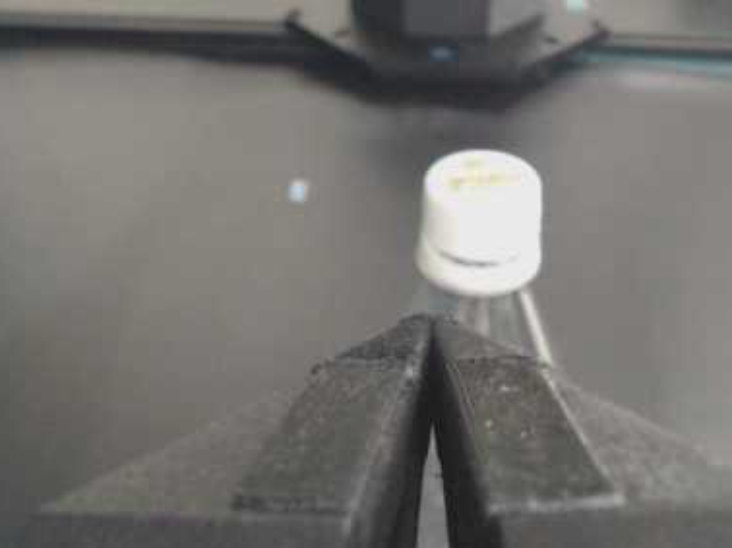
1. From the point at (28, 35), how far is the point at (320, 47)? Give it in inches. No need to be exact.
7 in
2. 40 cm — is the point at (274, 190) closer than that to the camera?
no
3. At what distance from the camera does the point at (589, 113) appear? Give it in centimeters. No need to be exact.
69 cm
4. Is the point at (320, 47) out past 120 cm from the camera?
no
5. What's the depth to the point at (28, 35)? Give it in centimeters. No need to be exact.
75 cm
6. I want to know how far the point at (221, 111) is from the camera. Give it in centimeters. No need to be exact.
69 cm
